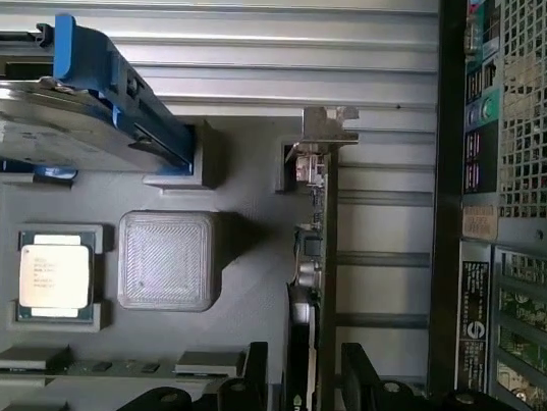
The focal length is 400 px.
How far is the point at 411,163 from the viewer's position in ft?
0.854

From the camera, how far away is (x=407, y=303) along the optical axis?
0.258 metres

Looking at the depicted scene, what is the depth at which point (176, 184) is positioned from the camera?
218mm

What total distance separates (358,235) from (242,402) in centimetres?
18.3

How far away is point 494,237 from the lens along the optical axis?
7.92 inches

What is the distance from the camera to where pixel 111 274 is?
25.5 cm

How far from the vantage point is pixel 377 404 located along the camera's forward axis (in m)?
0.090

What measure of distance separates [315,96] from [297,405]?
0.182m

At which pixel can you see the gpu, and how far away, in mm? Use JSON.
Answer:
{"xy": [312, 257], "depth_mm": 186}

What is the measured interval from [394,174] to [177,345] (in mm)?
176

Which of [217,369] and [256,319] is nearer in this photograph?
[217,369]

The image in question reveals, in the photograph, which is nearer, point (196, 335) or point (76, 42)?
point (76, 42)

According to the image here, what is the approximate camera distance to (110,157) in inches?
7.91

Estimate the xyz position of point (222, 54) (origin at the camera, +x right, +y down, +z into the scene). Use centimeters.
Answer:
(-3.4, -10.0, 26.5)

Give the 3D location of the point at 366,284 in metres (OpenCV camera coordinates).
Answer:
(0.060, 0.051, 0.259)

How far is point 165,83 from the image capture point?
26.5 centimetres

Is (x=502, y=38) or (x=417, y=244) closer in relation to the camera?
(x=502, y=38)

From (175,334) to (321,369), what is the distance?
11.2 cm
